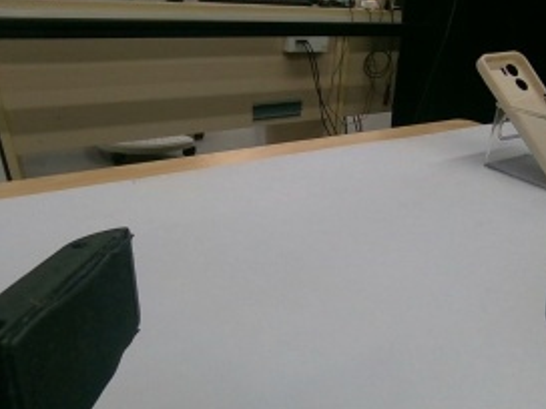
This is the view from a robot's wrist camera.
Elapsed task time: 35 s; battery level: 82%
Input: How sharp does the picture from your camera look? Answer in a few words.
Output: Slightly soft and grainy.
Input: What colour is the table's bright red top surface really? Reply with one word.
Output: White
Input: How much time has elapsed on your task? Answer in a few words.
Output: 35 seconds
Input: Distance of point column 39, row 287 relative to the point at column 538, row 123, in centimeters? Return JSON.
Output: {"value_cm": 50.7}
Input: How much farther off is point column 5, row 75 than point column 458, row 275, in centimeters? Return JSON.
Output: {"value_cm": 93.1}
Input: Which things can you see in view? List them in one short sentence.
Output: I can see a pale tabletop with a wooden edge, a dark object at the lower left, a beige phone case on a stand, a stool-like seat and some hanging cables.
